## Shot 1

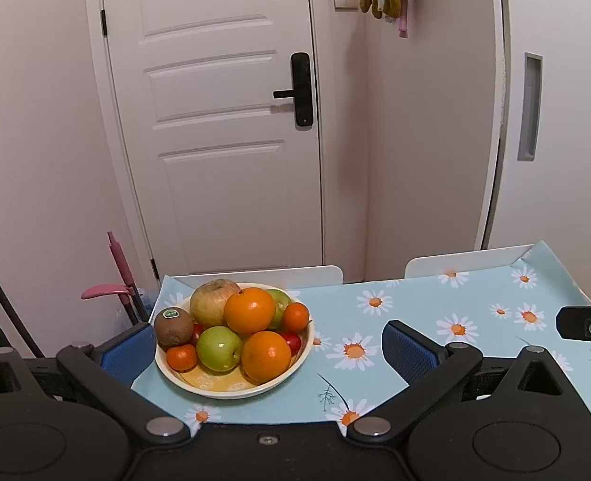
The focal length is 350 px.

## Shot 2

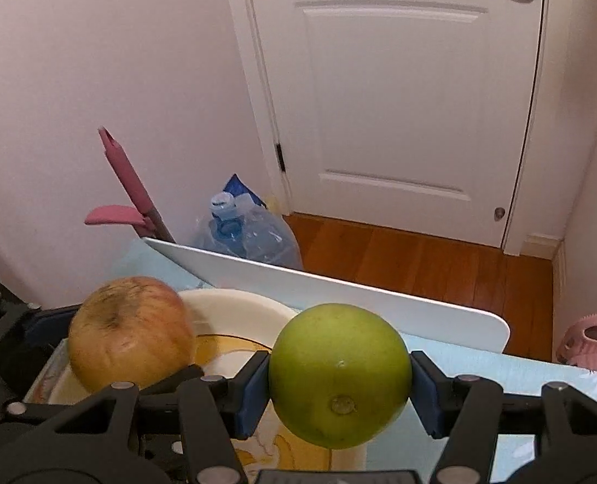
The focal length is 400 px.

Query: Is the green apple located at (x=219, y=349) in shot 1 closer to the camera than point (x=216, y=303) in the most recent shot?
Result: no
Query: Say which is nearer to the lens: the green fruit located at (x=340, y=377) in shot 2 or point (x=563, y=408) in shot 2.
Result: point (x=563, y=408) in shot 2
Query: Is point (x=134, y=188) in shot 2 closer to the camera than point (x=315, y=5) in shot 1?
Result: yes
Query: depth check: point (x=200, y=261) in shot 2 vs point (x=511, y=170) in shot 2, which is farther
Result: point (x=511, y=170) in shot 2
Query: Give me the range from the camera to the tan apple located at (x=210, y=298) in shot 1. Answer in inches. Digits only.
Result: 16.9
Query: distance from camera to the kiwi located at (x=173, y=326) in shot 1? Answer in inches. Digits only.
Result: 15.3
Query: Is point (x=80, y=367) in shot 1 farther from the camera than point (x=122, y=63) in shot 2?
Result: no
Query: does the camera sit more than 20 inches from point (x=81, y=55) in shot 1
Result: yes
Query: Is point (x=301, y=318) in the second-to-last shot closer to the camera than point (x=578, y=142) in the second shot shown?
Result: yes
